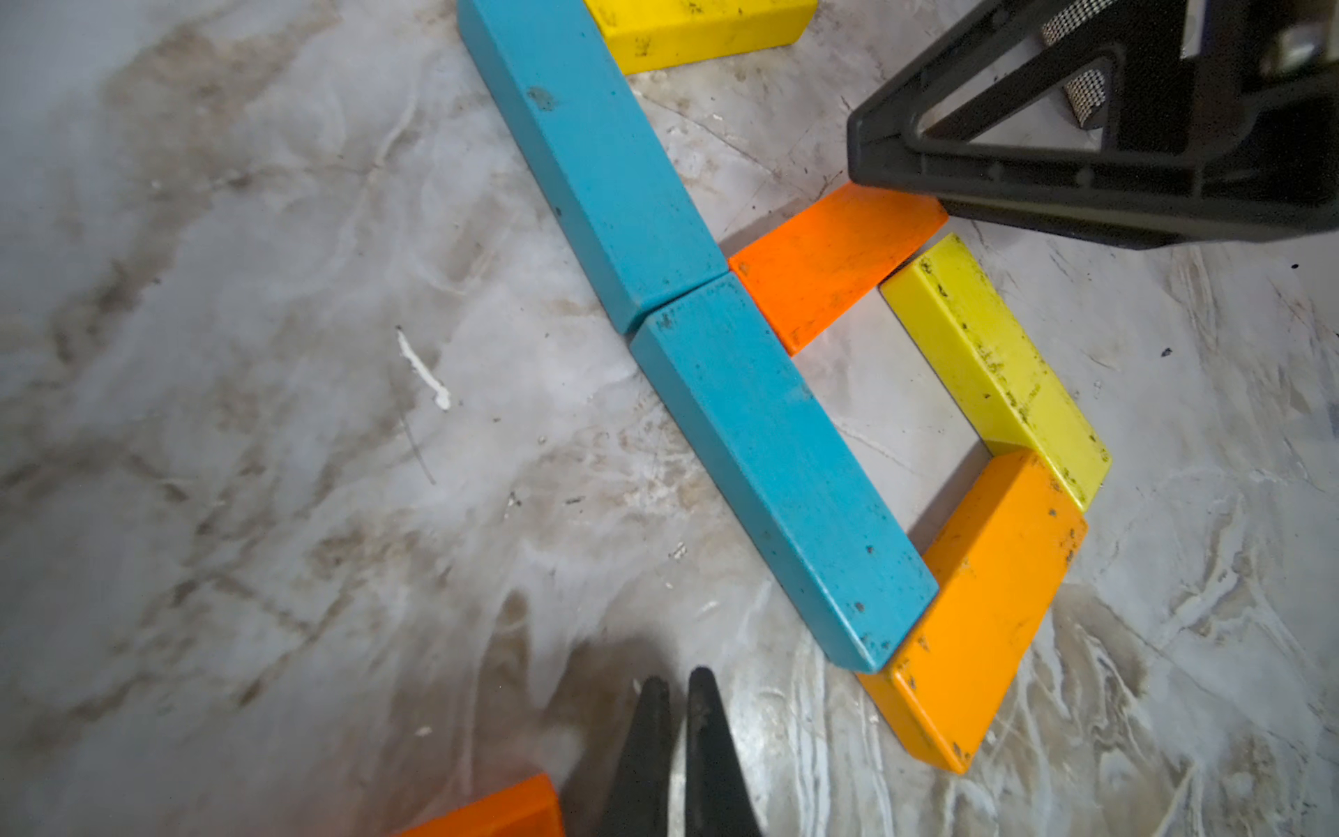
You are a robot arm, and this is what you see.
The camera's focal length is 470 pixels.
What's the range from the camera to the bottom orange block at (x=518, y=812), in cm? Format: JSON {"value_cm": 7.8}
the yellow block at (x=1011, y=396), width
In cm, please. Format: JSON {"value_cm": 3.0}
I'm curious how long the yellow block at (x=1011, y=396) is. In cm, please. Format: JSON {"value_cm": 8.8}
